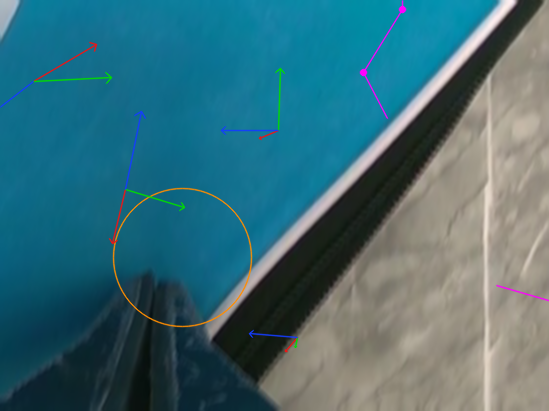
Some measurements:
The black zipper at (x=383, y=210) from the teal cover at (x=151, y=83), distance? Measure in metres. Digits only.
0.063
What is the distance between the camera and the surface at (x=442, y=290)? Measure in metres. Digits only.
0.199
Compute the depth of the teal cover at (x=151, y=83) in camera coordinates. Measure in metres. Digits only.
0.146
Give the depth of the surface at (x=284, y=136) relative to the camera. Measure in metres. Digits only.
0.160
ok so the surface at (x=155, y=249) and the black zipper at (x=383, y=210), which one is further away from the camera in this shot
black zipper at (x=383, y=210)
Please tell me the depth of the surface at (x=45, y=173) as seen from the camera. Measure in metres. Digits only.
0.139
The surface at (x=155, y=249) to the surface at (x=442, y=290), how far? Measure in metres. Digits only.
0.082
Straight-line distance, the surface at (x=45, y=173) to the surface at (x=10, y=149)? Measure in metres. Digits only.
0.008
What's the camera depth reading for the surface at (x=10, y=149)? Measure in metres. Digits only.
0.136
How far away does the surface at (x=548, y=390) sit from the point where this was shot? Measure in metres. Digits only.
0.220
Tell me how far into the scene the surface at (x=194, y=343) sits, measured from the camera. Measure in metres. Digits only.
0.107
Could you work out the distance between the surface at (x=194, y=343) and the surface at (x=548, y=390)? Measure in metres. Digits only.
0.145
